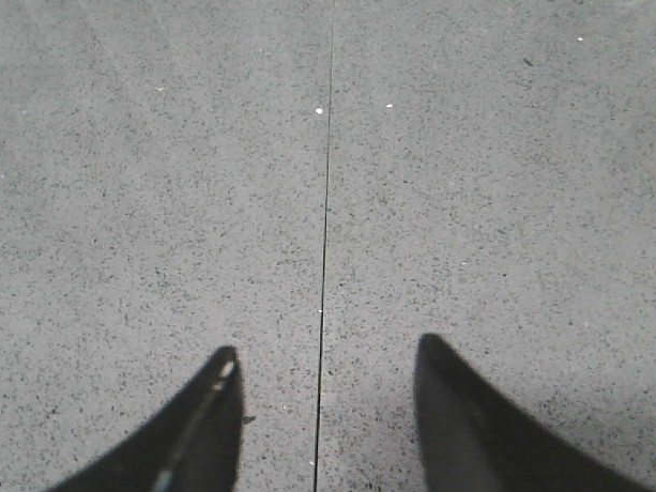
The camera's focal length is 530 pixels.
Q1. Check whether the spot at pixel (41, 306) lies at a greater depth than the spot at pixel (76, 135). True or false?
A1. false

Q2. camera to the spot at pixel (474, 173) distance pls
Use centimeters.
A2. 39.8 cm from the camera.

Q3. Distance, the spot at pixel (76, 135) to the spot at pixel (578, 163) (centimeters)?
A3. 41.0 cm

Q4. How far does the camera sit from the spot at pixel (392, 173) (centimeters)?
A4. About 40.5 cm.

Q5. In this picture, how far from the camera is the spot at pixel (118, 228) (centimeters)?
A5. Its depth is about 40.2 cm.

Q6. Say how far the spot at pixel (392, 173) is from the spot at pixel (118, 228). Use centimeters.
A6. That's roughly 21.4 cm.

Q7. Depth estimate for the spot at pixel (578, 163), please. Use centimeters.
A7. About 39.4 cm from the camera.

Q8. If I drew a straight line from the spot at pixel (41, 306) to the spot at pixel (423, 387), how long would it be (centimeters)?
A8. They're about 35.2 cm apart.

